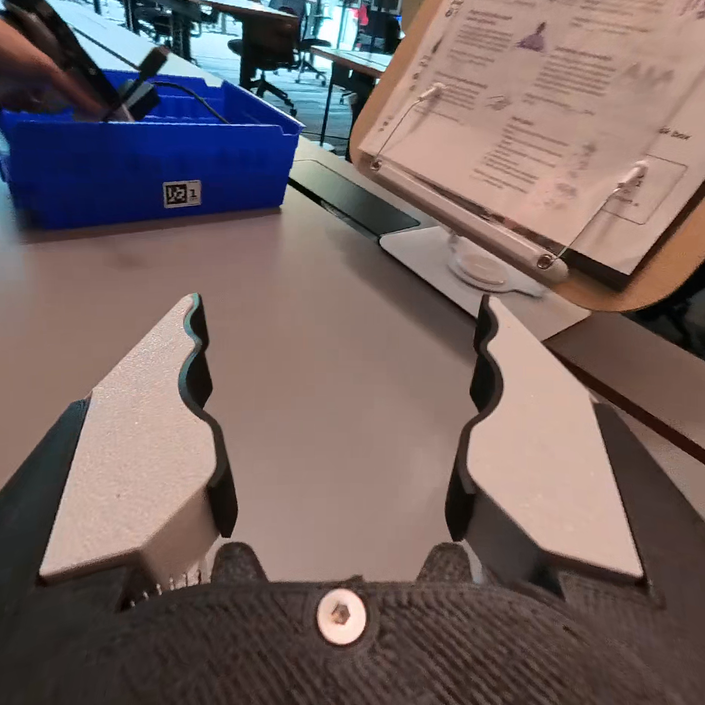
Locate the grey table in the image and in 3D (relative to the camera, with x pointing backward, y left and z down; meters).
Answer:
(329, 263), at (-0.452, 0.026, -0.102)

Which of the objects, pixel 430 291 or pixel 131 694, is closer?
pixel 131 694

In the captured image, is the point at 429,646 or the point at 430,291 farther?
the point at 430,291

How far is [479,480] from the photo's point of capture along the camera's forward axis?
0.237ft

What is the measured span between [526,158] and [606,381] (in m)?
0.217

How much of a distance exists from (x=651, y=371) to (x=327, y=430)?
0.347 meters

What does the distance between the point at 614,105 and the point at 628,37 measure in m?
0.052

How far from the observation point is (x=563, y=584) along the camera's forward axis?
0.195 ft

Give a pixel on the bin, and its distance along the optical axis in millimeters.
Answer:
(147, 171), 396 millimeters

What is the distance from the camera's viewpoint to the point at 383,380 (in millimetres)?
333

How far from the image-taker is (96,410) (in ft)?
0.272

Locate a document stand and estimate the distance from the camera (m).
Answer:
(595,75), 0.313 m

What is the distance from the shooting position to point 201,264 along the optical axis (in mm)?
398

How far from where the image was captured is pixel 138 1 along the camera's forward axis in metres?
3.635

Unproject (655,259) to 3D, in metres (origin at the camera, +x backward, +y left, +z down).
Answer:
(-0.291, -0.211, -0.067)

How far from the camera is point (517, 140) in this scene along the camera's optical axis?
0.342 meters

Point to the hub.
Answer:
(141,92)

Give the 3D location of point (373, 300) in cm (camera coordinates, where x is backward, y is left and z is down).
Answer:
(-41.4, -2.1, -5.5)

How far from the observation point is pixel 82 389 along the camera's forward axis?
266mm

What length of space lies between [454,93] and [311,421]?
328mm
